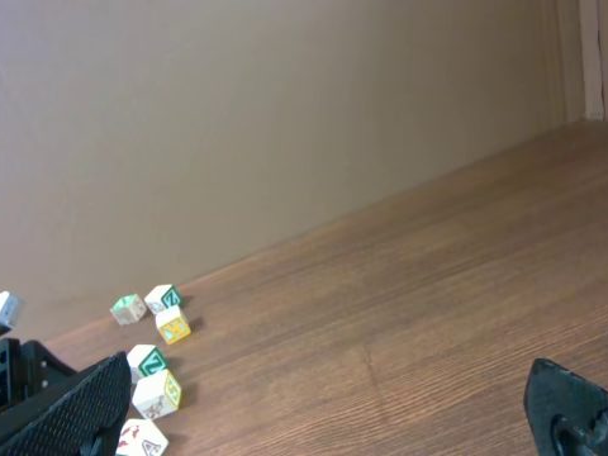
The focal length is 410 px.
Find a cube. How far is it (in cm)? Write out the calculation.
Pixel: (158, 392)
Edges: (149, 376), (164, 414)
Size in pixels = √((164 − 149)² + (414 − 376)²) = 41 px
Physical size ≈ 3.7 cm
Distance from the camera = focal length × physical size ÷ size in pixels = 410 × 3.7 ÷ 41 = 37.0 cm
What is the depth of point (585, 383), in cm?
7.6
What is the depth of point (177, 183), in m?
0.58
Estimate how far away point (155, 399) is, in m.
0.37
